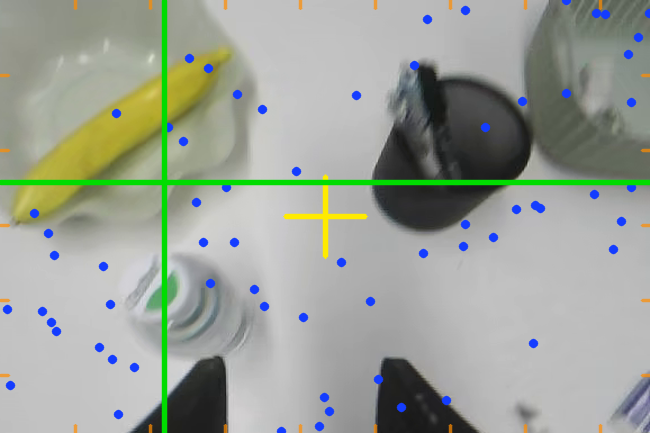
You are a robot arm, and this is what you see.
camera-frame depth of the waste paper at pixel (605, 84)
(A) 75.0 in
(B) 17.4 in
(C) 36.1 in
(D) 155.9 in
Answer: (B) 17.4 in
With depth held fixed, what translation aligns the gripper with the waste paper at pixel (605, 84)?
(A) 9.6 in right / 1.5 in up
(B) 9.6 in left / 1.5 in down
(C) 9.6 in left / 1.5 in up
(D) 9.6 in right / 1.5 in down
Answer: (A) 9.6 in right / 1.5 in up
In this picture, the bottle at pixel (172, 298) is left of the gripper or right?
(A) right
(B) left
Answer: (B) left
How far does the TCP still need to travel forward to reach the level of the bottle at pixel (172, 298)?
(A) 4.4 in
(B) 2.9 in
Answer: (A) 4.4 in
